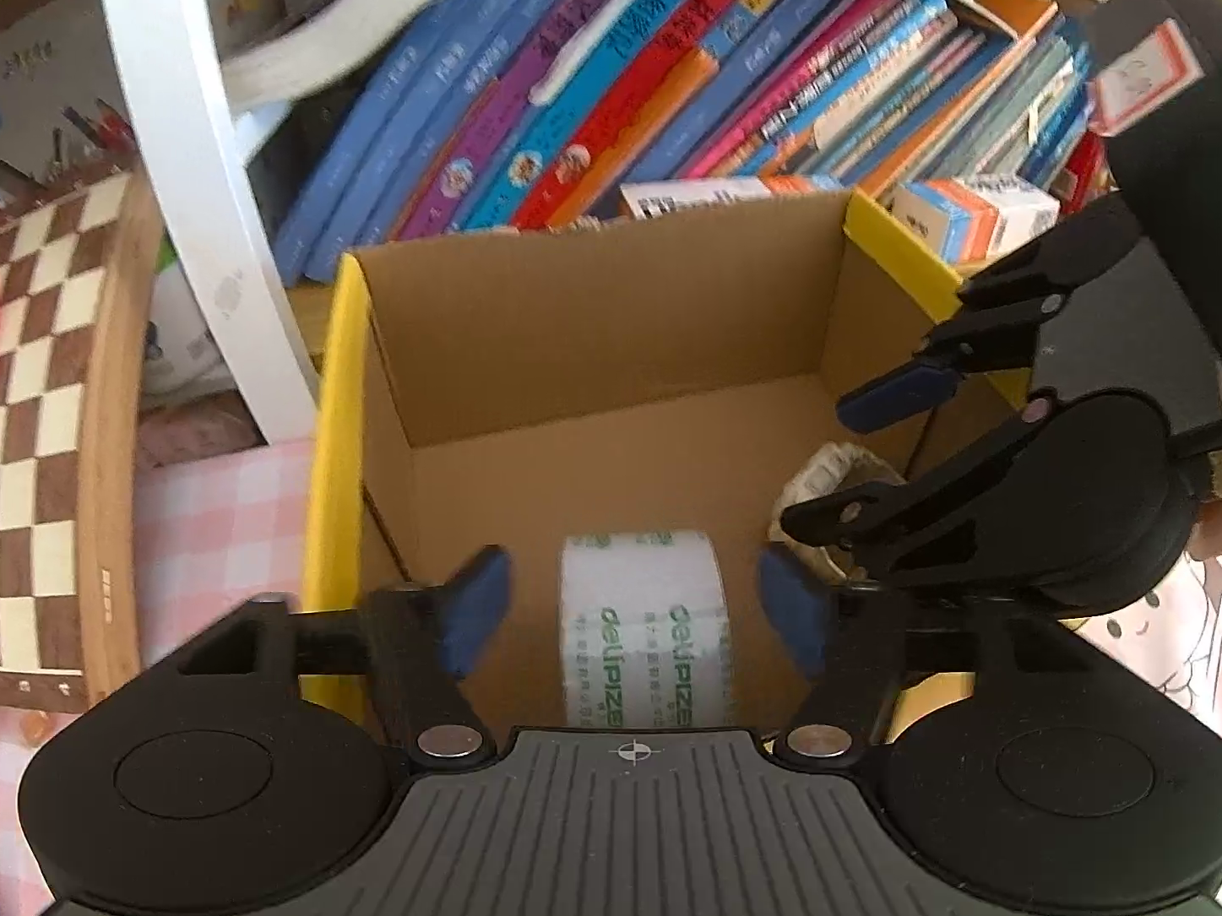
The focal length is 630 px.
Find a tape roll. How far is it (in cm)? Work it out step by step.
Location: (643, 600)
Opposite edges: (561, 633), (729, 628)
Span in the image = sqrt((729 - 561)^2 + (633 - 628)^2) = 168 px
Physical span: about 4.0 cm
Depth = focal length * physical span / span in the image = 630 * 4.0 / 168 = 15.0 cm
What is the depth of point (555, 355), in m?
0.29
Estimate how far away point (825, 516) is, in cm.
18.3
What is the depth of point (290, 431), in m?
0.31
